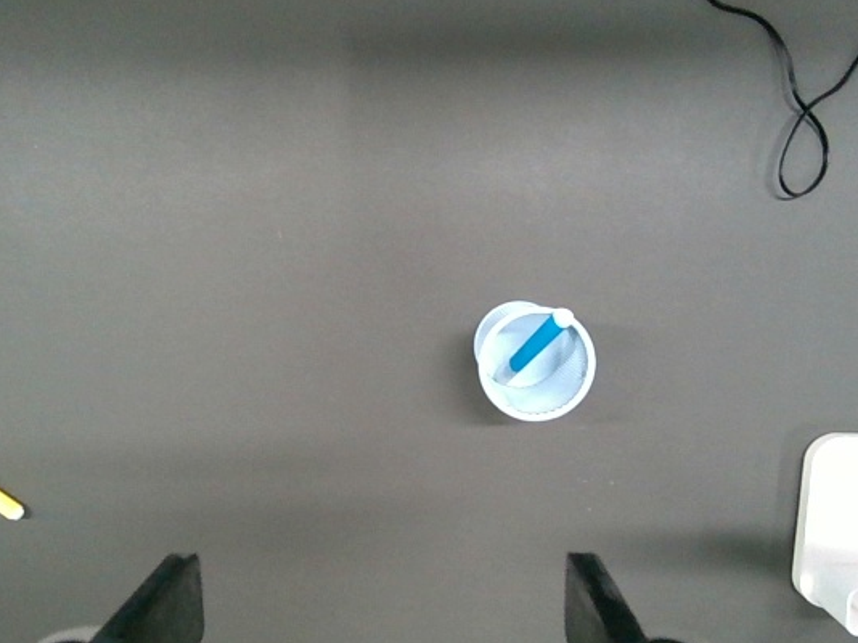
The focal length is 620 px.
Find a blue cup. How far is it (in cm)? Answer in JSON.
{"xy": [569, 389], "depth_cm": 50.6}
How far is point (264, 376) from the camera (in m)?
0.594
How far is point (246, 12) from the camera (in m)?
0.547
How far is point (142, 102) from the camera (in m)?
0.561
